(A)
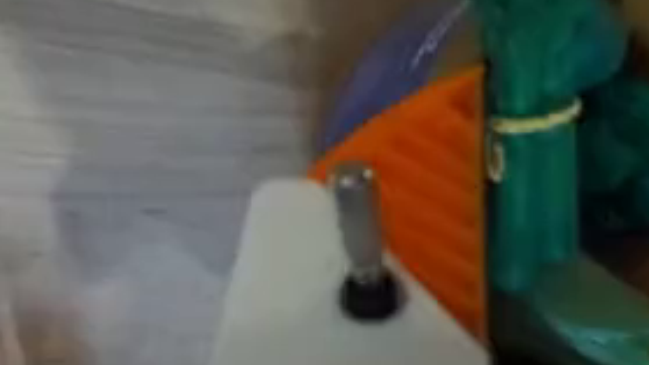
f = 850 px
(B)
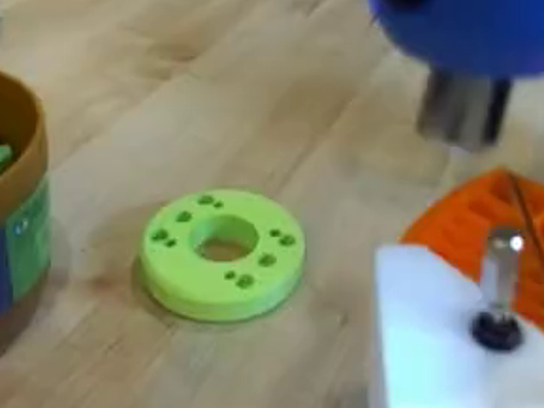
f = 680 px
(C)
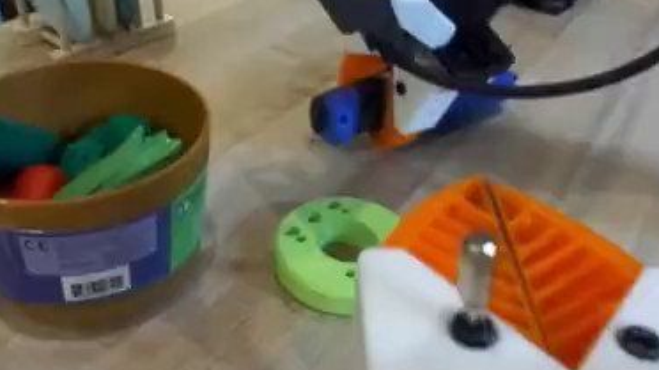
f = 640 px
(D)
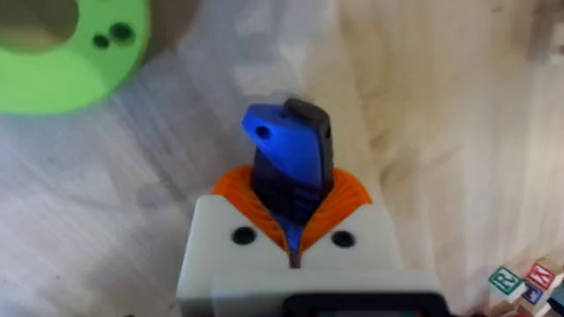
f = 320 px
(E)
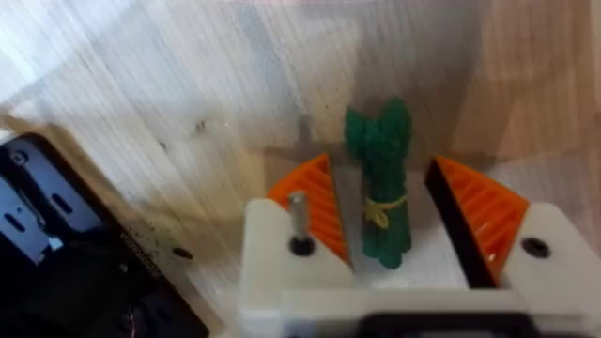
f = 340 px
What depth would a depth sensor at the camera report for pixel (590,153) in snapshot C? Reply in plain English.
Depth: 53.5 cm.
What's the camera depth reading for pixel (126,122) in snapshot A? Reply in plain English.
Around 26.7 cm.
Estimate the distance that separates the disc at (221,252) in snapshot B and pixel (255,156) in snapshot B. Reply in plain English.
About 10.3 cm apart.
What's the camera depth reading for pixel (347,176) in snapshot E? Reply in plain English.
It's 20.5 cm away.
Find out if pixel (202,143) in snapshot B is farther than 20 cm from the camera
Yep.
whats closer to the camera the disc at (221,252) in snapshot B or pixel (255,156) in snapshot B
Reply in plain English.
Closer: the disc at (221,252) in snapshot B
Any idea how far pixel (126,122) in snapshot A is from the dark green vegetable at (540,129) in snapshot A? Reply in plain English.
Around 12.7 cm.
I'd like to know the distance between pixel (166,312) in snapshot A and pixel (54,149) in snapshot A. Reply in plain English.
5.9 cm or so.
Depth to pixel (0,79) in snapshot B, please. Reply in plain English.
Approximately 35.5 cm.
